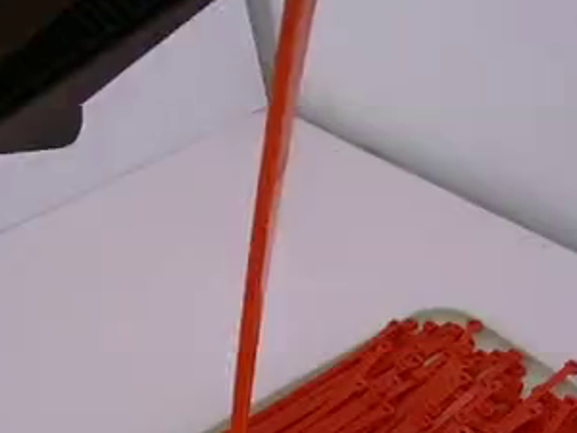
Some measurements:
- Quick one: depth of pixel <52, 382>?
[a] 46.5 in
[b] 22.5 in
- b
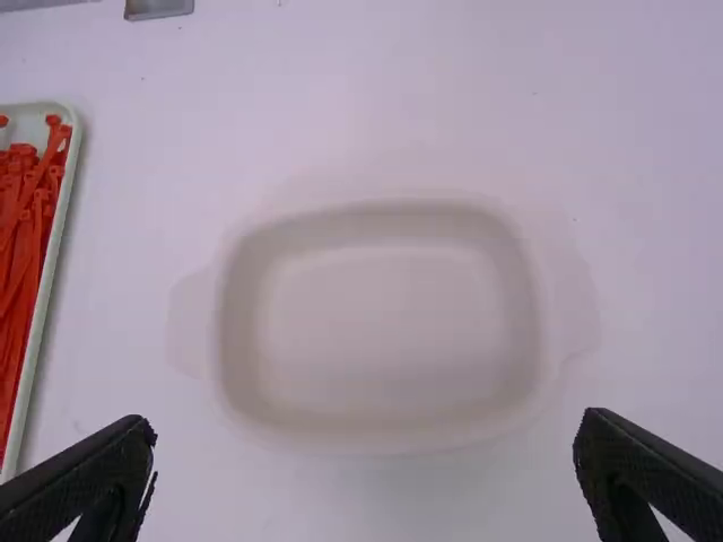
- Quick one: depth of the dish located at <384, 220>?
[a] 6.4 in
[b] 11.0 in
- b
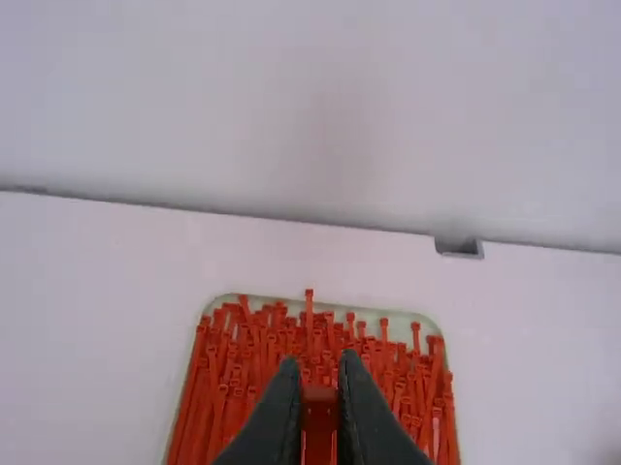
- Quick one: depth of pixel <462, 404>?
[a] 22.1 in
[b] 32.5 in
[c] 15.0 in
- c
